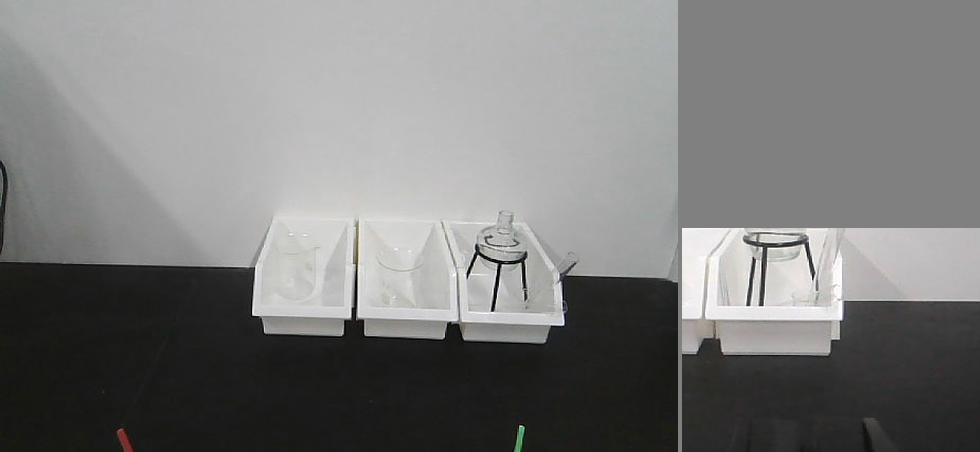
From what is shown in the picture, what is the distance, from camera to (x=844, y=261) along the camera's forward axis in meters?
0.81

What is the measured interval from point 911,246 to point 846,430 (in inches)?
28.43

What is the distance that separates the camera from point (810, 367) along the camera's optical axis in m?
0.61

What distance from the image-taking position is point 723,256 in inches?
25.36

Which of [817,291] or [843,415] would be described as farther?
[817,291]

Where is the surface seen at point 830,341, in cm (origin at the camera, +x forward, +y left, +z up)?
(62.6, 0.1, -0.1)

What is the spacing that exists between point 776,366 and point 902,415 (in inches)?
6.29

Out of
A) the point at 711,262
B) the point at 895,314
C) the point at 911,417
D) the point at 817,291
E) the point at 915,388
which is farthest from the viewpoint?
the point at 895,314

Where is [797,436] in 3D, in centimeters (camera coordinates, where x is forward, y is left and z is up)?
(10.9, 0.7, -1.9)

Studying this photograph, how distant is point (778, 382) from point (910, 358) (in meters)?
0.16

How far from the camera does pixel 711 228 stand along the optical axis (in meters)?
0.79

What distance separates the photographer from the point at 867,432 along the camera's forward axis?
0.359 feet

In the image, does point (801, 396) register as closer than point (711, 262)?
Yes

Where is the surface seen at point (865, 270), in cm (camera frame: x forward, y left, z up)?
(82.0, -5.2, 10.5)

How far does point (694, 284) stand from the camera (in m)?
0.61

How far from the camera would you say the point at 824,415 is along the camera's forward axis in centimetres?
51.5

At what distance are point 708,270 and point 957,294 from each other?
1.316 ft

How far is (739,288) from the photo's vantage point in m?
0.76

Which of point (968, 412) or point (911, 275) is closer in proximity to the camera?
point (968, 412)

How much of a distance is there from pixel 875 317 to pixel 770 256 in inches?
8.00

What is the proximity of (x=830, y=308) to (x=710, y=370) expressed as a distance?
14.9 centimetres

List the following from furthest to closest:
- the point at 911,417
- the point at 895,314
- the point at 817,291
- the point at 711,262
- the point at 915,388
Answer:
the point at 895,314 → the point at 817,291 → the point at 711,262 → the point at 915,388 → the point at 911,417

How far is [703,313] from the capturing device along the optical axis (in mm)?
600
